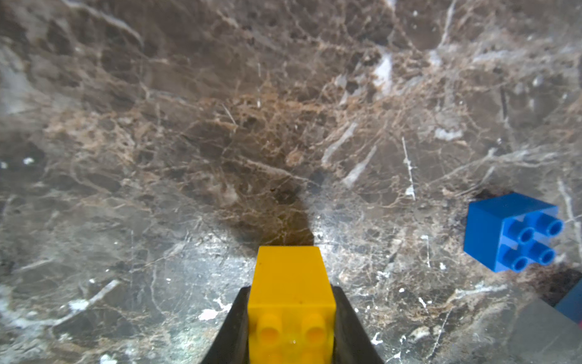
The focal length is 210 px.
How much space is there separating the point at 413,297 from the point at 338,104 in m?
0.128

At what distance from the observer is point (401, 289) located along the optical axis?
0.136 metres

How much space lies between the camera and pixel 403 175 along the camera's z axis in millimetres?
112

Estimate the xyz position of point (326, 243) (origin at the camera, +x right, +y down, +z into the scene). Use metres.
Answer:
(0.020, 0.032, 0.118)

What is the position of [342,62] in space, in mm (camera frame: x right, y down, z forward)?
(22, -49, 92)

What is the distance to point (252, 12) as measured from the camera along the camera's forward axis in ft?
0.268

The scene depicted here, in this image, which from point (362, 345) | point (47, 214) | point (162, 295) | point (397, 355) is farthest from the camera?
point (397, 355)

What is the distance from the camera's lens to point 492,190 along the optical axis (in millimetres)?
124

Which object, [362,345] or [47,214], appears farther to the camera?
[47,214]

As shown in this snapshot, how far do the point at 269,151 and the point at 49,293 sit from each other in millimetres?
127

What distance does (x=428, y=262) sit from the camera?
13.3 centimetres

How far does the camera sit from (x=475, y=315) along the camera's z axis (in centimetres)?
15.4

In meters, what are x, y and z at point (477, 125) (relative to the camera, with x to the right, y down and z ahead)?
(0.097, -0.028, 0.110)

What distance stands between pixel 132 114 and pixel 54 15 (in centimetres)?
3.7

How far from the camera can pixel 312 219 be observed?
112 mm

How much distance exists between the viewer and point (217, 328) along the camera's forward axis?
0.124 metres

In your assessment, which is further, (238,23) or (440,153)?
(440,153)

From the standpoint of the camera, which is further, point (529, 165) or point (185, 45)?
point (529, 165)

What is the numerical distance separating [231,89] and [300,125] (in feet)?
0.108

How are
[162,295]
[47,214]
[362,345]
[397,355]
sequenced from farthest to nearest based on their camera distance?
[397,355] > [162,295] > [47,214] > [362,345]

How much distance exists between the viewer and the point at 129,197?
95mm

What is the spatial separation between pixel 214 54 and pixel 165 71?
0.021 m
